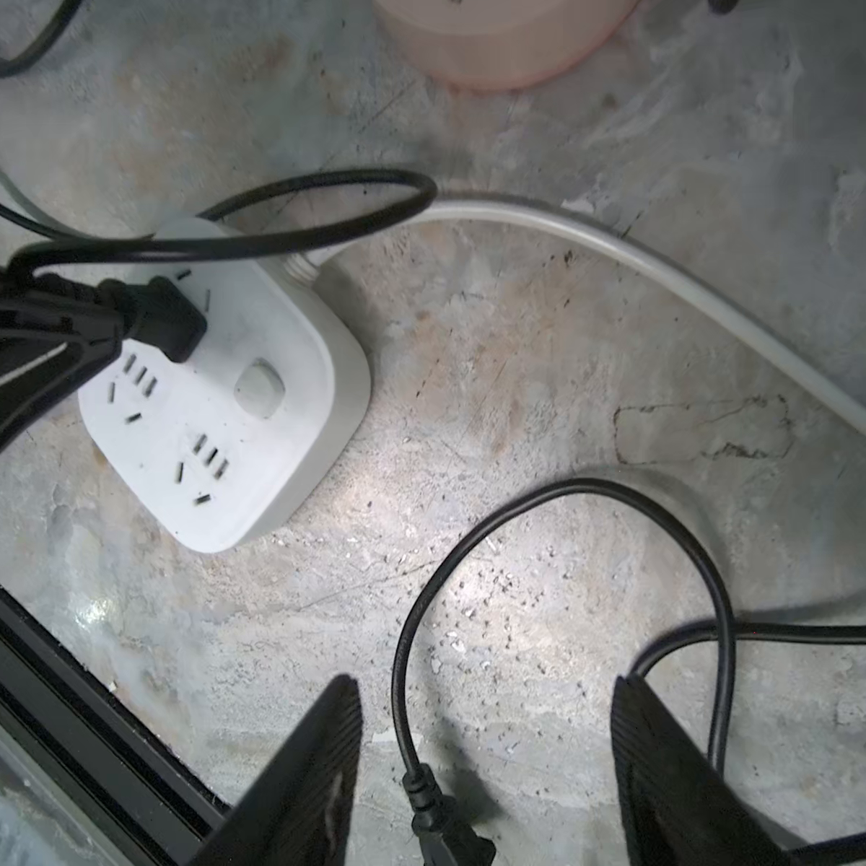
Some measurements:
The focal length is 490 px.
(1) If the robot picked up the black plug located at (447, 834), would it need to carry it left or right to reach the square white socket block located at (221, 434)?
a. right
b. left
Solution: b
(2) With respect to the picture, does the black plug head down or up to reach the square white socket block located at (221, 434)?
a. up
b. down
Solution: a
